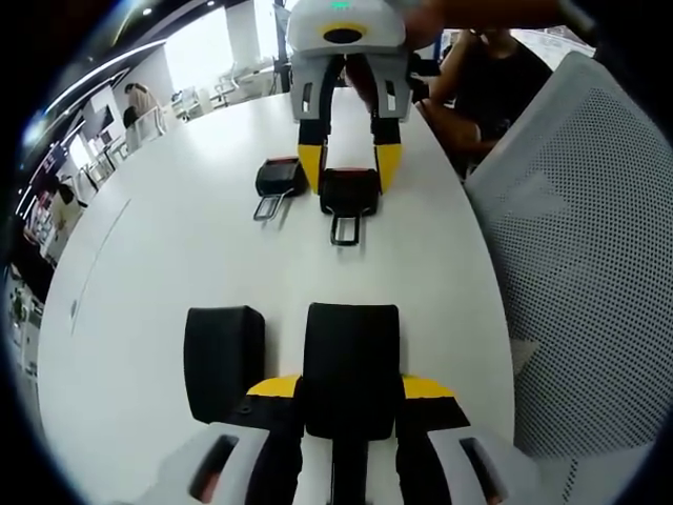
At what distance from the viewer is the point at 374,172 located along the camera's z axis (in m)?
0.18

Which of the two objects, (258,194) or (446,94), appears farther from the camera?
(446,94)

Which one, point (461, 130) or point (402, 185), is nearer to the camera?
point (402, 185)

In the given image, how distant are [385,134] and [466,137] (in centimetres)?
60.2

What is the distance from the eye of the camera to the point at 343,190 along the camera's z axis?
175 mm

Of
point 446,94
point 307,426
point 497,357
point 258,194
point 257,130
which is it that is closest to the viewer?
point 307,426

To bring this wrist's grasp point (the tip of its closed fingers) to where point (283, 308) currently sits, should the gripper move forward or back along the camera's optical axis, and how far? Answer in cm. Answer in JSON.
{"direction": "forward", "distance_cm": 2.4}

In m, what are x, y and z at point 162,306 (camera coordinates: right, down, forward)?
(-0.156, 0.033, 0.139)

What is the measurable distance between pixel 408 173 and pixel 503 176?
0.327ft

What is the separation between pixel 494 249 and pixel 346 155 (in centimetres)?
18.7

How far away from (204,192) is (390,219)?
8.35 inches

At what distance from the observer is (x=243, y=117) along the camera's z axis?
361mm

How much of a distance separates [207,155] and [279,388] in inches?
13.81

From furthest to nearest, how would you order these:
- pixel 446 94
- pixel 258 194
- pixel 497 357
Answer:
pixel 446 94
pixel 258 194
pixel 497 357

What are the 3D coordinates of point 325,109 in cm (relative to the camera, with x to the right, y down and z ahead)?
(-1.7, -12.8, 14.8)

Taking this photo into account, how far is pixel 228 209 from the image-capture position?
0.19 m

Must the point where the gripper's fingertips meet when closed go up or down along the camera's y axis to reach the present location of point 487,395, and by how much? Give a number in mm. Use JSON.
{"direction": "down", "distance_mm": 23}

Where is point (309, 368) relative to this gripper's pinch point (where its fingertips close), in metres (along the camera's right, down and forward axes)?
(-0.020, -0.012, -0.022)

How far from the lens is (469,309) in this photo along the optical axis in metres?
0.14

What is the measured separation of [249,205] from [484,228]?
0.23 m

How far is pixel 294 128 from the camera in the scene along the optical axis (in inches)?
11.24

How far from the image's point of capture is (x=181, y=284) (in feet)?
0.49

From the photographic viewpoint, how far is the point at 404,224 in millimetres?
175

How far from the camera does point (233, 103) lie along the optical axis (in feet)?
7.81

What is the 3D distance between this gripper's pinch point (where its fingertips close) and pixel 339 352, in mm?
29

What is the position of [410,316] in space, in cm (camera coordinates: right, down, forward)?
(4.1, 3.1, 13.6)

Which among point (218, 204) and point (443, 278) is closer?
point (443, 278)
